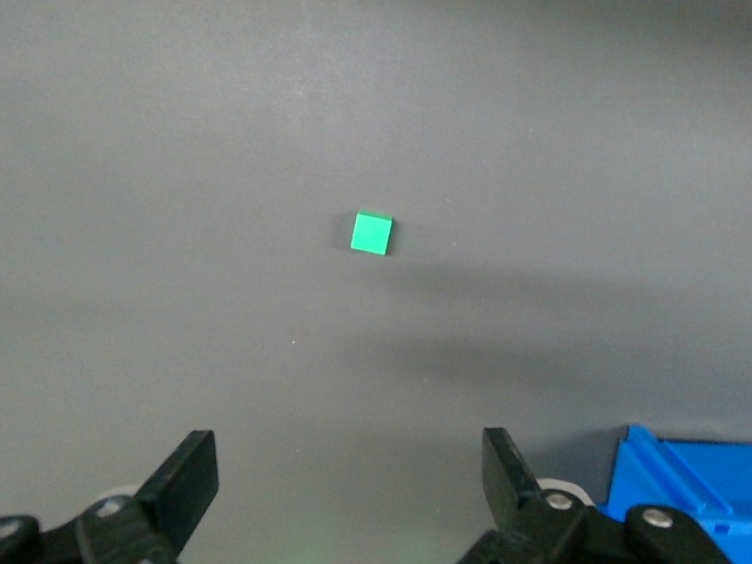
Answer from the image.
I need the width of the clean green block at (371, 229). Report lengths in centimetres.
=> About 3.7 cm.
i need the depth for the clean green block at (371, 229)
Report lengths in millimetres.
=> About 463 mm.
